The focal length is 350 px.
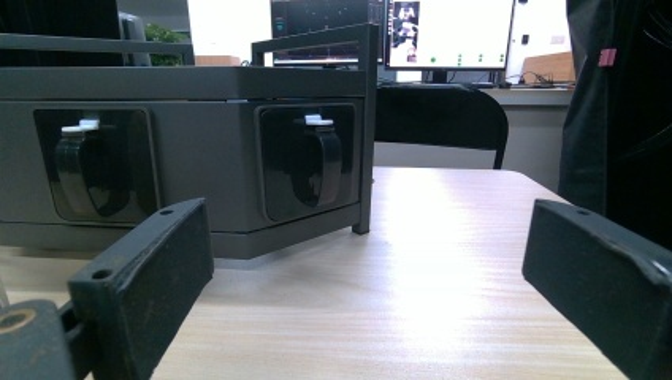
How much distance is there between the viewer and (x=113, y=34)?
4.428 ft

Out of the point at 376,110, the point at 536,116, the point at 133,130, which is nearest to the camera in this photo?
the point at 133,130

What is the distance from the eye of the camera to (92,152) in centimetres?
22.7

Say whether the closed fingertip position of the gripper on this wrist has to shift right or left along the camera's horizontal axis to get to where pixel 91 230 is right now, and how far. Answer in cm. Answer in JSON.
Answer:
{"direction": "left", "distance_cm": 18.9}

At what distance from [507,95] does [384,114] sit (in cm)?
78.5

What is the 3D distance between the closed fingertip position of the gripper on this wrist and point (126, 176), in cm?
19.9

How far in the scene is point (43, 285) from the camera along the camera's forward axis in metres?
0.232

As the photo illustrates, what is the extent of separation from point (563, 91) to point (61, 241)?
1.723m

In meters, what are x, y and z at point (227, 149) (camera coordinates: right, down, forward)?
(-0.070, -0.026, 0.223)

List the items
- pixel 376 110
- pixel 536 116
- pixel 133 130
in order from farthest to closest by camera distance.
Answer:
pixel 536 116 → pixel 376 110 → pixel 133 130

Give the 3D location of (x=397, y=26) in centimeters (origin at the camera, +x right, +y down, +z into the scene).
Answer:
(31.7, -84.1, 176.2)

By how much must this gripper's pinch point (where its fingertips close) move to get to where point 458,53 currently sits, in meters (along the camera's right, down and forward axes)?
(0.616, -0.700, 1.625)

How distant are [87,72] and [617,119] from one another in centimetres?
148.7

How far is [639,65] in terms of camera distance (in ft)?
3.694

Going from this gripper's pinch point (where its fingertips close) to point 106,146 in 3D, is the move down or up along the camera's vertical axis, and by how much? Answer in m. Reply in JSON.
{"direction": "up", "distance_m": 0.036}

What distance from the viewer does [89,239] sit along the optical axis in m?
0.255

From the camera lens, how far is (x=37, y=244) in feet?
0.856

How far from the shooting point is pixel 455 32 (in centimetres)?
171.3

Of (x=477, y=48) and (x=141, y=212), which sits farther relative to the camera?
(x=477, y=48)

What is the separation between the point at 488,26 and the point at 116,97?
6.099 feet

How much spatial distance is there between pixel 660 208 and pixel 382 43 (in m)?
1.356

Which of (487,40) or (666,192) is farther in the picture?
(487,40)

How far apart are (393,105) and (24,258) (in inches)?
35.34

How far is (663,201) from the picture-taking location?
114.8 centimetres

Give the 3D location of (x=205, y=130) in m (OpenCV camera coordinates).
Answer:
(-0.084, -0.038, 0.222)

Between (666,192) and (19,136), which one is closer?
(19,136)

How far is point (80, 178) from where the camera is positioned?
22.2 cm
